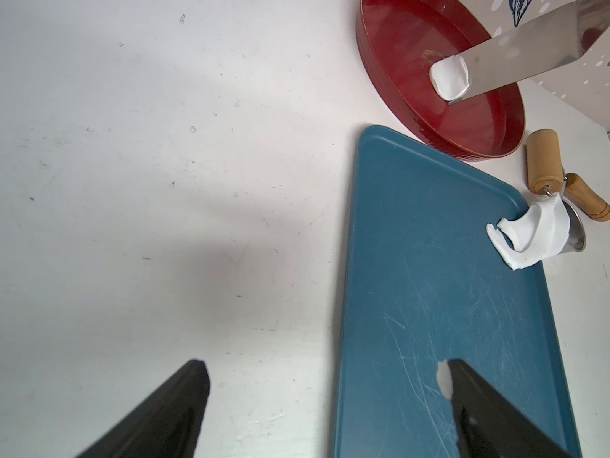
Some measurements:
Prompt: Does aligning the hand with the dark blue rectangular board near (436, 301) involve moving right?
Response: yep

Prompt: How far laterally do the gripper fingers have to travel to be aligned with the pale wooden roller near (545, 175)? A rough figure will do. Don't use digits.
Response: right: thirty-one centimetres

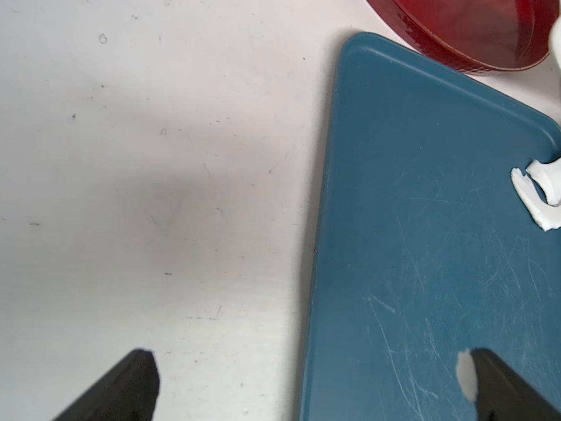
Prompt: Does aligning the hand with the dark blue rectangular board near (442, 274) involve moving right?
Response: yep

